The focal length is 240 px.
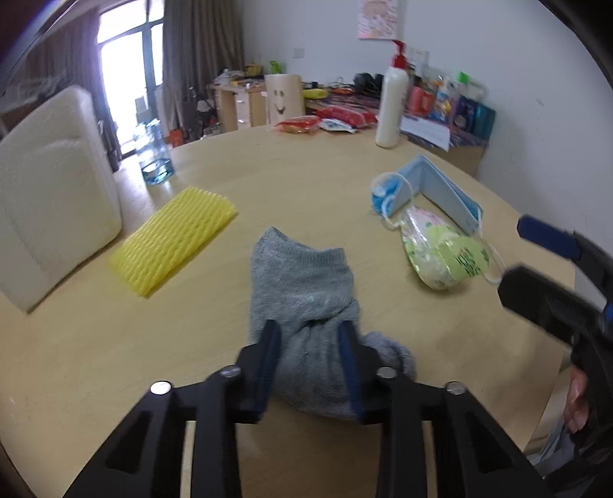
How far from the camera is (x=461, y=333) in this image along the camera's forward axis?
0.427ft

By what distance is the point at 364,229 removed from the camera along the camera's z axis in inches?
7.67

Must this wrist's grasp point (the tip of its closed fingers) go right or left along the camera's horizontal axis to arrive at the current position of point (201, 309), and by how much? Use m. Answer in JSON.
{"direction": "left", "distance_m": 0.068}

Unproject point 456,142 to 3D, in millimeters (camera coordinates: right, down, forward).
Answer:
(398, -334, 479)

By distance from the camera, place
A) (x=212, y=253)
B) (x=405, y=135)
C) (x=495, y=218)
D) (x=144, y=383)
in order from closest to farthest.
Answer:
(x=144, y=383), (x=212, y=253), (x=495, y=218), (x=405, y=135)

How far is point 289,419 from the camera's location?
0.321 ft

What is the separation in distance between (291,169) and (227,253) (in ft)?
0.491

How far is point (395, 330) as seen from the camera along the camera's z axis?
13.3cm

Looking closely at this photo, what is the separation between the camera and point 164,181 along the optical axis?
0.259 metres

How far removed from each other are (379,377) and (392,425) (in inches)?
0.86

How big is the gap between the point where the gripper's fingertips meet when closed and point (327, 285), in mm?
27

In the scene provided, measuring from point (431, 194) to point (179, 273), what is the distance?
0.253 m

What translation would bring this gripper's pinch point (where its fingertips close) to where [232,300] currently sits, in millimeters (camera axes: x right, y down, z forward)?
(-48, -14, 14)

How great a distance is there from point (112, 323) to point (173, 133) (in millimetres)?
3114

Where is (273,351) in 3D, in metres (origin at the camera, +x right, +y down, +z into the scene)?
(-0.015, 0.035, 0.094)

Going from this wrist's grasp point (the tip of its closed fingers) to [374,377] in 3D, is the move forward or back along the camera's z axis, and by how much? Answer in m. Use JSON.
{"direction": "back", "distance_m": 0.056}

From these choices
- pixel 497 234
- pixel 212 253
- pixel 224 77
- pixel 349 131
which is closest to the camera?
pixel 212 253

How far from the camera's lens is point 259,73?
190.3 cm

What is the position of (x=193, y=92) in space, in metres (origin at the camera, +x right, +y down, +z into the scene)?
(-1.397, -2.124, 2.029)

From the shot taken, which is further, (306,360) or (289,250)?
(289,250)

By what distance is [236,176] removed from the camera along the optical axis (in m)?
0.257

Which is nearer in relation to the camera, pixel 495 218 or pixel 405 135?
pixel 495 218

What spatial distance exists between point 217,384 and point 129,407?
8.7 cm

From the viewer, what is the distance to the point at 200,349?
0.120m

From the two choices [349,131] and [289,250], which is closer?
[289,250]

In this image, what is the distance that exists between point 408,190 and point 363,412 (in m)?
0.201

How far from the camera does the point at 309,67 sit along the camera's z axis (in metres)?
1.332
